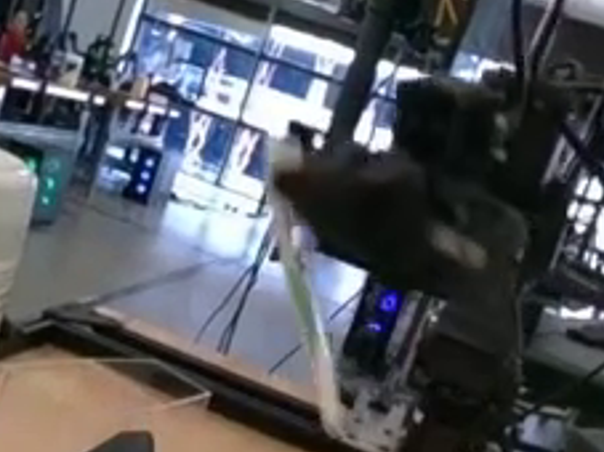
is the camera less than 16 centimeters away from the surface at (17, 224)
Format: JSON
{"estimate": false}
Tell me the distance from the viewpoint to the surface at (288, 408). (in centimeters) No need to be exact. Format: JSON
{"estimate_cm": 79}
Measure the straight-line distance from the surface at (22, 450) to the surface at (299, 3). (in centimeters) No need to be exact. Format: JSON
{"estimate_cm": 525}
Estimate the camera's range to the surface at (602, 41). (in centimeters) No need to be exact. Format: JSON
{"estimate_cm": 551}
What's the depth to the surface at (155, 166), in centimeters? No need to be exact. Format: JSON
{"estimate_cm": 560}
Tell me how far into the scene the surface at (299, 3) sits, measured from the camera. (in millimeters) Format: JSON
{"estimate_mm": 5580}
